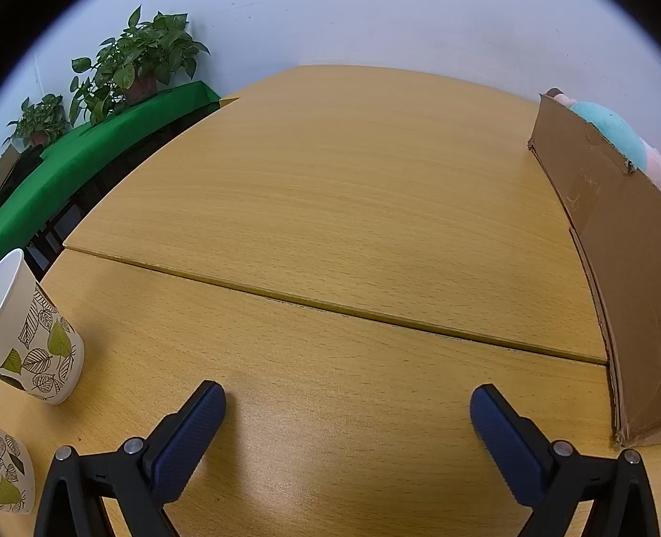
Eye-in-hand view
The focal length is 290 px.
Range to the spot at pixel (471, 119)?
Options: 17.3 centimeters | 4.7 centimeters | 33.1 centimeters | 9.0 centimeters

33.1 centimeters

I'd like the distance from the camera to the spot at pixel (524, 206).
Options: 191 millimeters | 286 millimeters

191 millimeters

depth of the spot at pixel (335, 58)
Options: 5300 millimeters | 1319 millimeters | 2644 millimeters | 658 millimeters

658 millimeters

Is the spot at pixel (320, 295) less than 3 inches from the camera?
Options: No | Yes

No

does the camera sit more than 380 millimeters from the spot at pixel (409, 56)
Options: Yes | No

Yes

